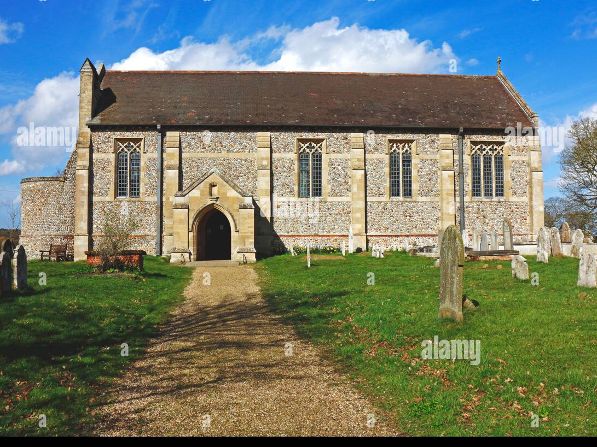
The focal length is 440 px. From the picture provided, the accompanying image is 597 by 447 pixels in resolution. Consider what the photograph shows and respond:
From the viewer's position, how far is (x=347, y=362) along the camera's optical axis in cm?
758

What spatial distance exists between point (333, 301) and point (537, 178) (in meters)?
22.6

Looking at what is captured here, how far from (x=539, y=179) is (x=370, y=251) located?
480 inches

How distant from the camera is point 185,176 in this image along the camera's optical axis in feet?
86.9

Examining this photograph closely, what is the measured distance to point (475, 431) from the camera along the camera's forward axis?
5.02 meters

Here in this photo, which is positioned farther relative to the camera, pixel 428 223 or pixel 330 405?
pixel 428 223

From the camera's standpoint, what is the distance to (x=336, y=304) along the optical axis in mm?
11592

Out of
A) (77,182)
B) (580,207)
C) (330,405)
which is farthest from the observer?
(580,207)

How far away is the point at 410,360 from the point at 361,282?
22.5 ft

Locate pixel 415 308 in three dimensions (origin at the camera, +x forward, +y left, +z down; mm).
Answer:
(9952, -2666, 1941)

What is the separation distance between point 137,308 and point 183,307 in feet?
4.02

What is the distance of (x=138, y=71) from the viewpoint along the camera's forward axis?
100 ft

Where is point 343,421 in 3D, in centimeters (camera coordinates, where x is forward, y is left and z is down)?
(533, -55, 244)

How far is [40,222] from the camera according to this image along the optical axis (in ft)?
87.4

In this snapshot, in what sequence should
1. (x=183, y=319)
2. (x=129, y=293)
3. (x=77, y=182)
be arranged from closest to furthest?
1. (x=183, y=319)
2. (x=129, y=293)
3. (x=77, y=182)

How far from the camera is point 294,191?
27087mm

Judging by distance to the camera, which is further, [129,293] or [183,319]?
[129,293]

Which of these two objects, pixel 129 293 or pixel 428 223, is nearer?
pixel 129 293

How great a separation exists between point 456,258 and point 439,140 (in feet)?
68.9

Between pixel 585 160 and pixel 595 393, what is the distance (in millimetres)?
37501

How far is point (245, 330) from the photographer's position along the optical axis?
9.74 meters

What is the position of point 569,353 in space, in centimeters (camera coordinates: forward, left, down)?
(672, -416, 199)
